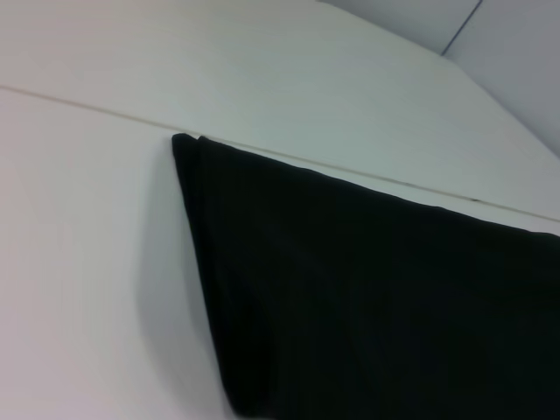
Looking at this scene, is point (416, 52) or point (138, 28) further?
point (416, 52)

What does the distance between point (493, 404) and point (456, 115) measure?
24.41 inches

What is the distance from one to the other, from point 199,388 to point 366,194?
277 millimetres

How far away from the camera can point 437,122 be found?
0.79 m

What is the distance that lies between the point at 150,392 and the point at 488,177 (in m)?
0.60

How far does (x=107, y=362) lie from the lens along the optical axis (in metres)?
0.23

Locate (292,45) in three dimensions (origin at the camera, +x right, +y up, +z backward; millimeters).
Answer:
(25, 226, -717)

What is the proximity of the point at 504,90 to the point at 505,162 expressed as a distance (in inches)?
16.78

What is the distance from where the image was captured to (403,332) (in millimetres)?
350

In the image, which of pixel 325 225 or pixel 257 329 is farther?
pixel 325 225

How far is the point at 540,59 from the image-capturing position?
1.10m

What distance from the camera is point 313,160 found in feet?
1.59

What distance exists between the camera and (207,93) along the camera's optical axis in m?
0.48

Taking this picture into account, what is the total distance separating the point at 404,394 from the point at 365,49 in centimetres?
71.0

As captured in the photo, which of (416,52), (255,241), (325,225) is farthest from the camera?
(416,52)

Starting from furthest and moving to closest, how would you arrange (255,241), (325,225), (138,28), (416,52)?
1. (416,52)
2. (138,28)
3. (325,225)
4. (255,241)

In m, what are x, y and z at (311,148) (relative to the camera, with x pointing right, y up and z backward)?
(0.036, 0.061, -0.503)

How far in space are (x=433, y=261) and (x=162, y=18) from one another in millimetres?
366

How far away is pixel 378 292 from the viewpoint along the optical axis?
0.37m

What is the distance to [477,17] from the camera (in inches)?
47.85

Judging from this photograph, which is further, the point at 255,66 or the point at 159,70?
the point at 255,66

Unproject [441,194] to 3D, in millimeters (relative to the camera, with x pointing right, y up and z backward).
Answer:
(182, 20, -583)

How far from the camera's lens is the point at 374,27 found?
1.09 metres
